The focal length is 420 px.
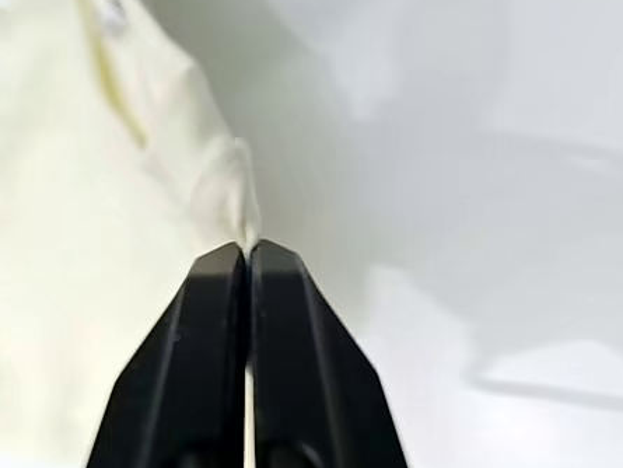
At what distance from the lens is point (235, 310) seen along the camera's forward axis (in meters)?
0.068

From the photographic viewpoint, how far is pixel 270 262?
0.077 m

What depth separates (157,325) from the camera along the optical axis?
0.064 meters

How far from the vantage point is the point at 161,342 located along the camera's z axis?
0.204 feet

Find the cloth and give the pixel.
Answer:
(84, 213)

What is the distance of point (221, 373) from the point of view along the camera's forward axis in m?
0.059

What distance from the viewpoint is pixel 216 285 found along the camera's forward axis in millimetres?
71

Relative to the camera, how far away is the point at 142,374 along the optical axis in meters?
0.059

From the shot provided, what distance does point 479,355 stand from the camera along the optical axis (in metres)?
0.147
